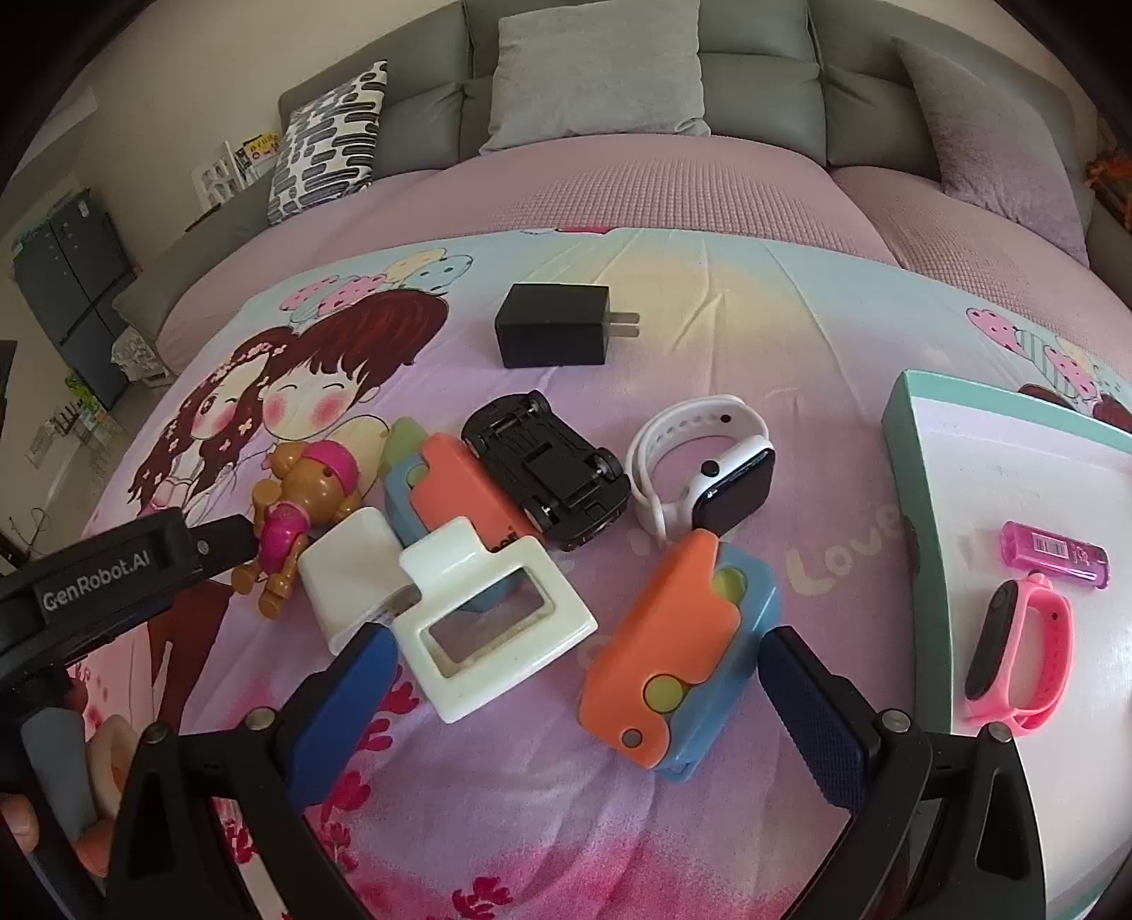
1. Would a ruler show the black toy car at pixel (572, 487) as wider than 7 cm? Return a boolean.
False
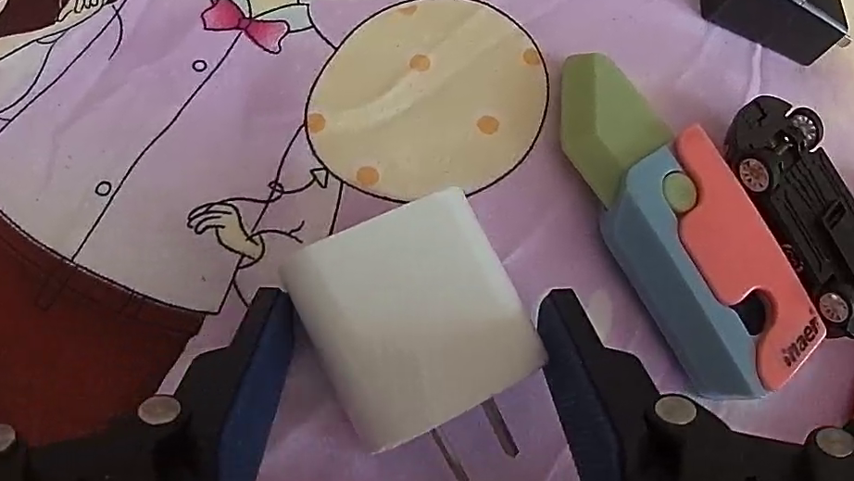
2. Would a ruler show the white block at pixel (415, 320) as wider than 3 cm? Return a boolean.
True
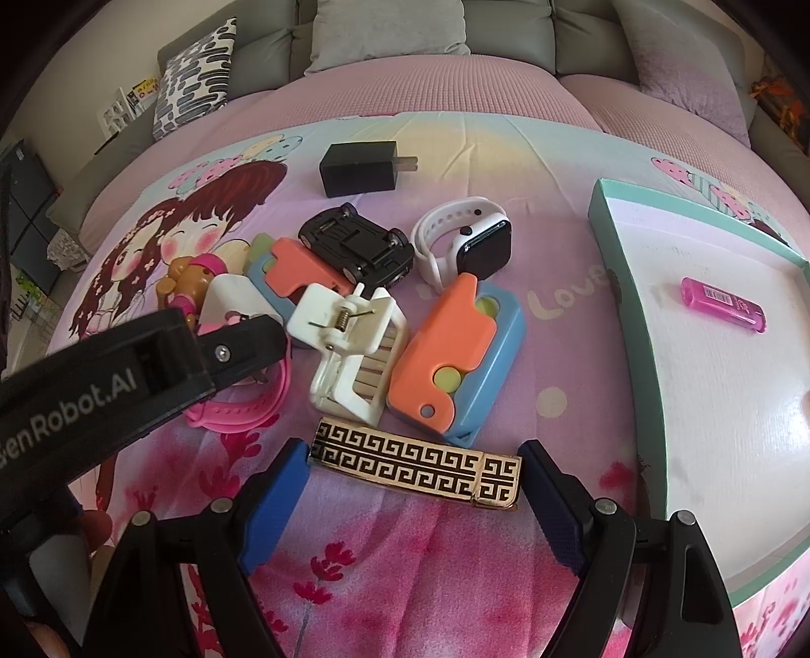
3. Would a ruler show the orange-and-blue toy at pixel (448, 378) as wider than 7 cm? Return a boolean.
False
